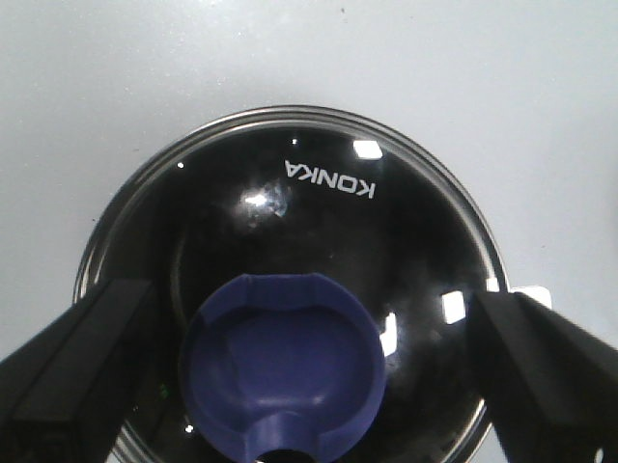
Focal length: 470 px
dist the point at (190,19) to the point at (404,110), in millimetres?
131 millimetres
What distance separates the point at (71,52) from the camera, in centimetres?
27.3 centimetres
